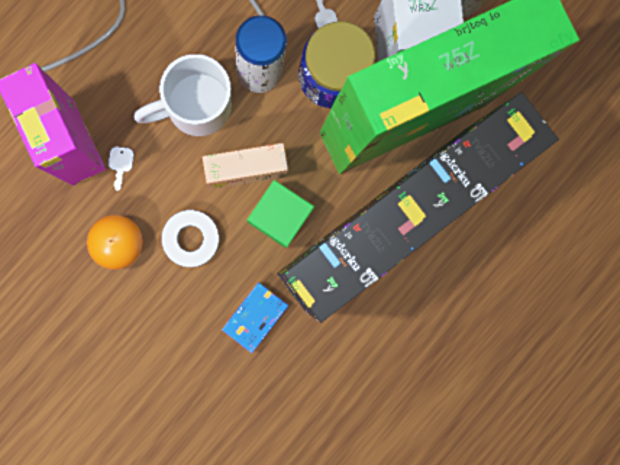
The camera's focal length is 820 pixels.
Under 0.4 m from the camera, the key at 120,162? Nope
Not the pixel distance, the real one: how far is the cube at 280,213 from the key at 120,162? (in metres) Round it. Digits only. 0.20
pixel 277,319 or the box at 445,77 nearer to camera box at 445,77
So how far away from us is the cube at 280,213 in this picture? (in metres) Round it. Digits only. 0.90
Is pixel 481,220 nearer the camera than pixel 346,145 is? Nope
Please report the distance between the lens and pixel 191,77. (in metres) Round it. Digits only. 0.95
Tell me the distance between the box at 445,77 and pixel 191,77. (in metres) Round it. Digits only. 0.37
